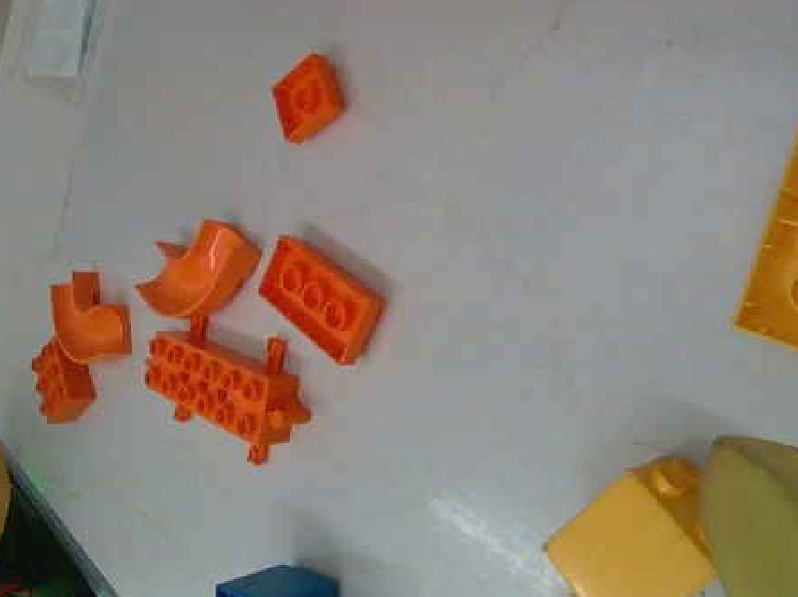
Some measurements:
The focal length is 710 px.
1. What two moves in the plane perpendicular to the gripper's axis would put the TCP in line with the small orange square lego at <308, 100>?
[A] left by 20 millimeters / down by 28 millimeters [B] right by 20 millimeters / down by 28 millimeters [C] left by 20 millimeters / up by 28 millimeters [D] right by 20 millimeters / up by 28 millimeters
A
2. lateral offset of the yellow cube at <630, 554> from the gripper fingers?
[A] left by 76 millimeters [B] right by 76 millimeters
B
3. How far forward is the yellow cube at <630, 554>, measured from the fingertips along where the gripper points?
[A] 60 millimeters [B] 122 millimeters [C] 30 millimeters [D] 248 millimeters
A
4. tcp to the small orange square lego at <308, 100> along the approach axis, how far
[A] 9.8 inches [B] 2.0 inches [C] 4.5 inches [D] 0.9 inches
A
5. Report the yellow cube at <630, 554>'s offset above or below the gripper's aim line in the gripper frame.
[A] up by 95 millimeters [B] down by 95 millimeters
B
